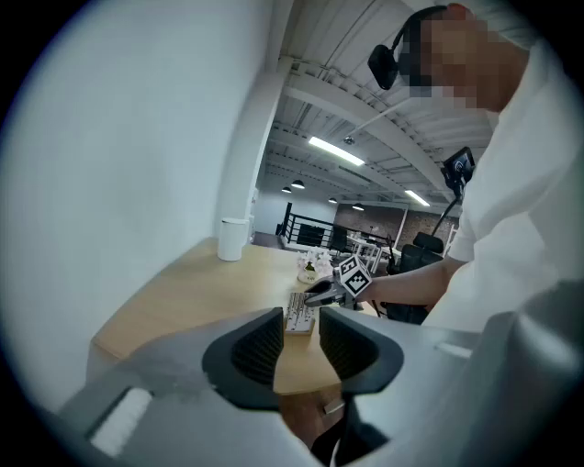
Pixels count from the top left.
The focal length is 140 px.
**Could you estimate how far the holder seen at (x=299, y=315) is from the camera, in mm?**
381

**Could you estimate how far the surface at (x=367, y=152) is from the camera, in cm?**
267.0

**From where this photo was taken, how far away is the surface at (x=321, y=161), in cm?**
373.5

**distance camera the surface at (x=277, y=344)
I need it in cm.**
9.4

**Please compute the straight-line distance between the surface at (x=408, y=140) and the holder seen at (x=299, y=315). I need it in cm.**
305.3

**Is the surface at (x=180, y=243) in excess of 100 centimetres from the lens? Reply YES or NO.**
NO.

